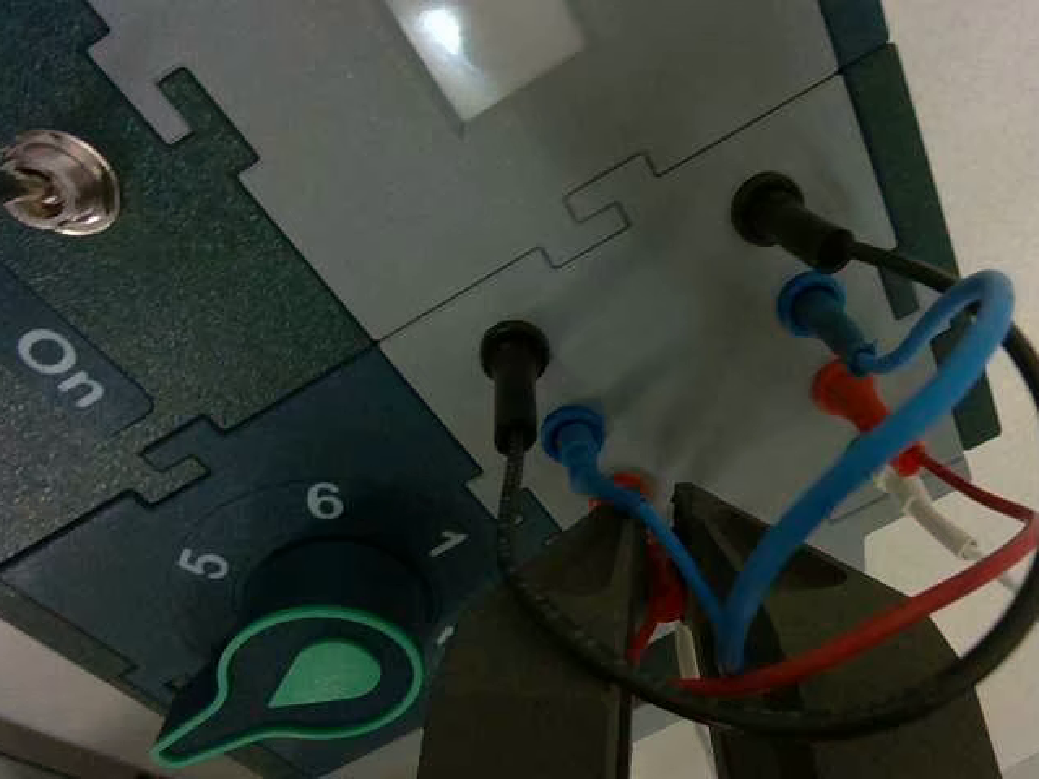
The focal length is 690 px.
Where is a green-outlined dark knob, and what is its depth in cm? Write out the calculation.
Location: (325, 679)
Edge pixels: (269, 559), (300, 736)
Size in pixels = sqrt((300 - 269)^2 + (736 - 559)^2) = 180 px
Physical size ≈ 4.1 cm
Depth = focal length * physical size / size in pixels = 690 * 4.1 / 180 = 15.7 cm
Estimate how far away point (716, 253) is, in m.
0.134
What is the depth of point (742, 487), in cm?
16.4
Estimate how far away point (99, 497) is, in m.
0.141
